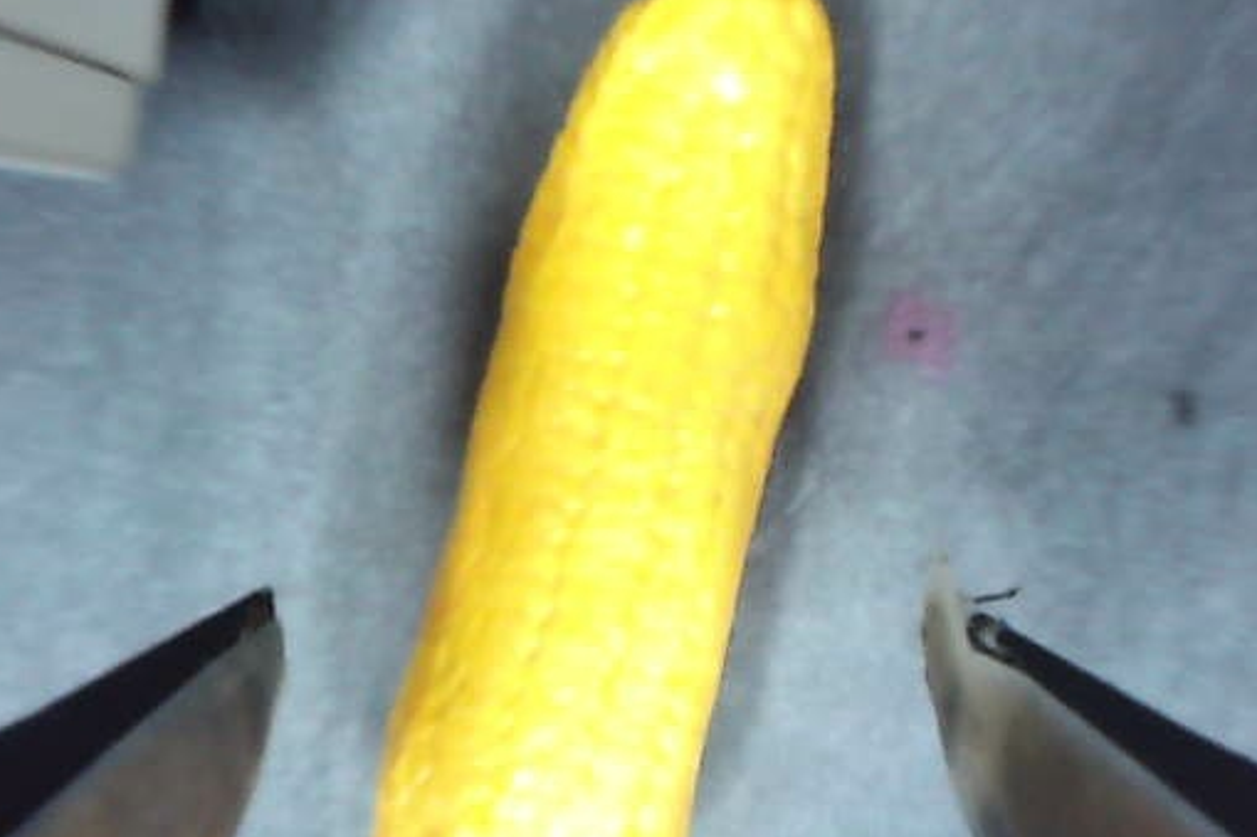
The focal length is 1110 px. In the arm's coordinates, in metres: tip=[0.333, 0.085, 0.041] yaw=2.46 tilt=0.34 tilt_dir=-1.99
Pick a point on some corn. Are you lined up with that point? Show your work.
Corn: at (645, 366)
Where the gripper would land: (611, 620)
Error right in the picture ≈ 0.003 m
Error up in the picture ≈ 0.031 m
Picture right, in the arm's axes = (cos(yaw), sin(yaw)) = (cos(2.46), sin(2.46)) = (-0.777, 0.630)
Picture up, in the arm's axes = (-sin(yaw), cos(yaw)) = (-0.630, -0.777)
Move = error right × picture right + error up × picture up = 0.003 × (-0.777, 0.630) + 0.031 × (-0.630, -0.777) = (-0.022, -0.022) m
Target = tip + move = (0.333, 0.085) + (-0.022, -0.022) = (0.311, 0.063) m
Length of the move = √((-0.022)² + (-0.022)²) = 0.031 m
Lined up (within 0.02 m)? 0.031 ≥ 0.02, so no
